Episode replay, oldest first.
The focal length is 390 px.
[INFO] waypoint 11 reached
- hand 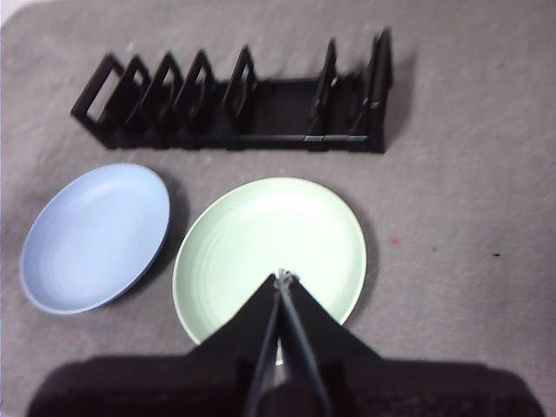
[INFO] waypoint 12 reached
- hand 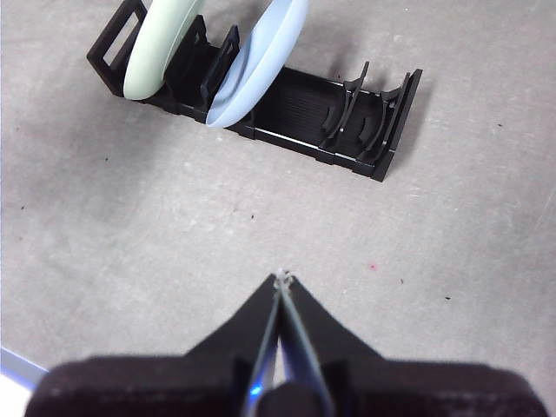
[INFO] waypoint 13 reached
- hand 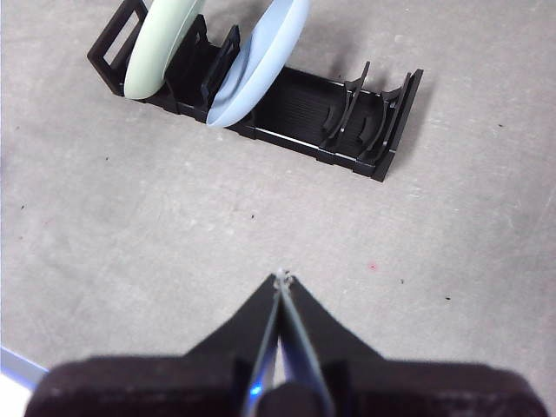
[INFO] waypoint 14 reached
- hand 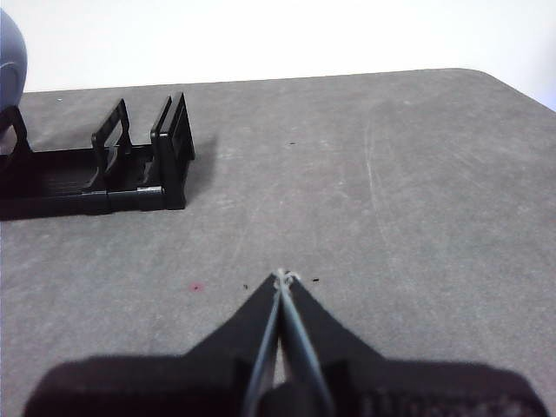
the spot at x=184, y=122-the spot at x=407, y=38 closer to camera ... The spot at x=184, y=122
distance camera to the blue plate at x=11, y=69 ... 37 cm
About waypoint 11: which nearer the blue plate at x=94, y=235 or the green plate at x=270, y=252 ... The green plate
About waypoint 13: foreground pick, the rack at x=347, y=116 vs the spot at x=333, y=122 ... The rack at x=347, y=116
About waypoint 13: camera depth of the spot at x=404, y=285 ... 46 cm
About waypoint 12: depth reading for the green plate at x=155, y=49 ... 40 cm
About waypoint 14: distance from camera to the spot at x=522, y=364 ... 23 cm
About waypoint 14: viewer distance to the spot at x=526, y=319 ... 26 cm
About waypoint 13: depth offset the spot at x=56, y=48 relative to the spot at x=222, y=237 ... 11 cm
